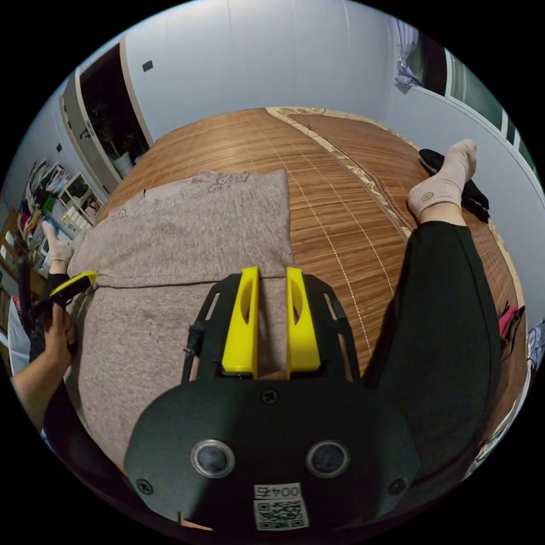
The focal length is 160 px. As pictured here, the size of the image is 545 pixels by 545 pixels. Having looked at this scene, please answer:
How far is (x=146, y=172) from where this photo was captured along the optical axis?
14.90 inches

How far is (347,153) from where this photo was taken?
0.324m

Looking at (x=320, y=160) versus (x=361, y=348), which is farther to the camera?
(x=320, y=160)

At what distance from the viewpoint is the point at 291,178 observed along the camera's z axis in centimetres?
26.8

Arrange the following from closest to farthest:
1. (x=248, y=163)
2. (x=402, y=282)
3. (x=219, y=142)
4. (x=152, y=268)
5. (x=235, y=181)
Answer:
(x=402, y=282)
(x=152, y=268)
(x=235, y=181)
(x=248, y=163)
(x=219, y=142)

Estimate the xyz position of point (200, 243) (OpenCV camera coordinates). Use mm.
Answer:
(-97, -46, 207)

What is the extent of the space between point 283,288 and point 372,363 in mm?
130

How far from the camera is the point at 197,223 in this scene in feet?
0.734

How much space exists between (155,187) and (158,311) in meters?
0.343

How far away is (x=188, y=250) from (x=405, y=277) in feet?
0.992

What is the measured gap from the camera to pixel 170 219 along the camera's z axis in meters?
0.235

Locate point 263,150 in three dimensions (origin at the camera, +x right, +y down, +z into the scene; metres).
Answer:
(-0.017, -0.326, 0.339)

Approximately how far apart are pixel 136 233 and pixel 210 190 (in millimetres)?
166

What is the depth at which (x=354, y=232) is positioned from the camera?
205 mm

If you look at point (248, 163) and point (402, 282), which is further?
point (248, 163)

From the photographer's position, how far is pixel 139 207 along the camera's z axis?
271 mm

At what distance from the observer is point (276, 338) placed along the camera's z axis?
15.1 cm

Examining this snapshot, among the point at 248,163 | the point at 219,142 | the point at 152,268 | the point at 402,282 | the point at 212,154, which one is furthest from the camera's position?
the point at 219,142

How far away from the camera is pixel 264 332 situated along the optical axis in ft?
0.504

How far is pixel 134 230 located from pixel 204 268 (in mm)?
205

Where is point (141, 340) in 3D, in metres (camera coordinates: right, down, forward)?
(-0.164, 0.082, 0.153)

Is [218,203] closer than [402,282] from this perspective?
No

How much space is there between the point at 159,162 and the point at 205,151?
198mm
